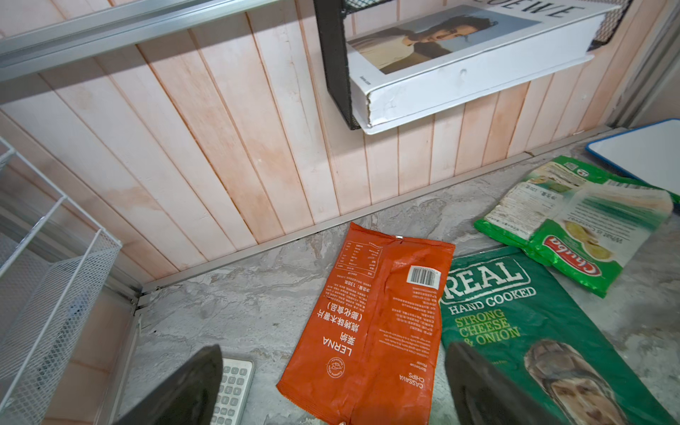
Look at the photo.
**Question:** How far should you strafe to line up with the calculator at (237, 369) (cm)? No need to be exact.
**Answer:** Left by 14 cm.

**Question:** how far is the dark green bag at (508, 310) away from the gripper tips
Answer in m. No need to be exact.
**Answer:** Approx. 0.35 m.

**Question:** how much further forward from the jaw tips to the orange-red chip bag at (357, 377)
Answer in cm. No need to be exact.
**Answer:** Approx. 13 cm.

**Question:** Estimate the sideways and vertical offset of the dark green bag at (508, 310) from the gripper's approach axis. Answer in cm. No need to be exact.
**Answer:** Right by 25 cm, then down by 17 cm.

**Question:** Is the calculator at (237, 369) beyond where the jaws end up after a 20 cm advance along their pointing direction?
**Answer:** No.

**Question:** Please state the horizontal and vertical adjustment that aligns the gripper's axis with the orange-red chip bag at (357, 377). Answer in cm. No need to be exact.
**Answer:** Right by 3 cm, then down by 24 cm.

